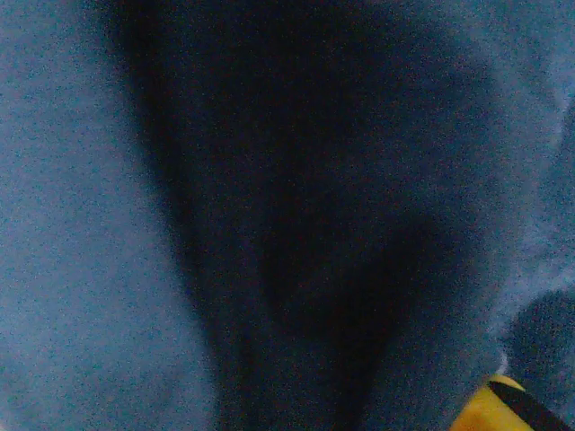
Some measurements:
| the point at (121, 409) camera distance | 58 millimeters. |
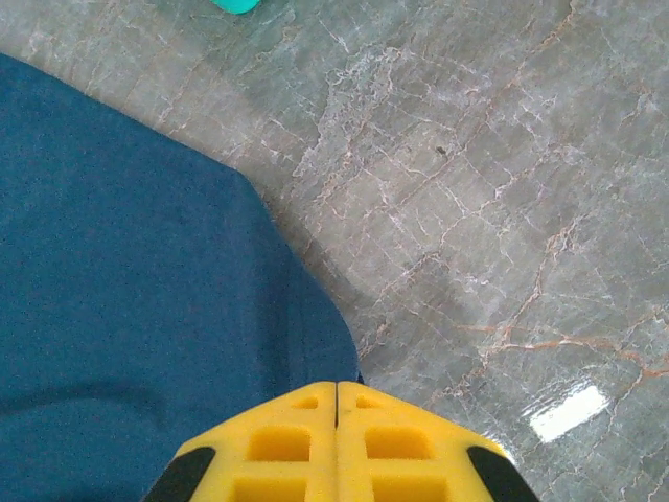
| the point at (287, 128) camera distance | 252 millimeters. |
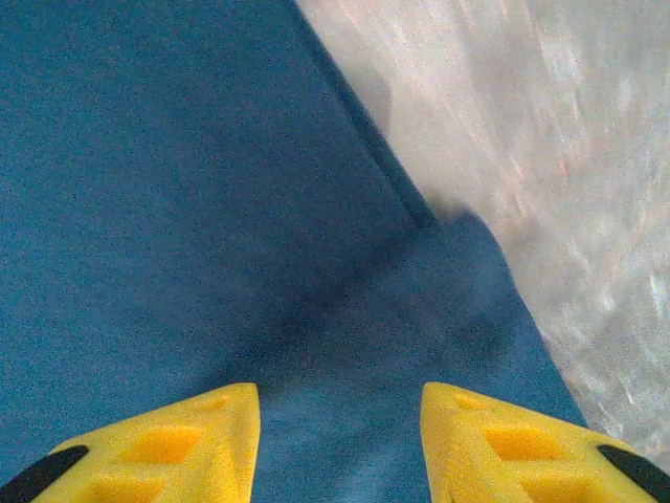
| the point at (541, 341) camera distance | 110 millimeters. |
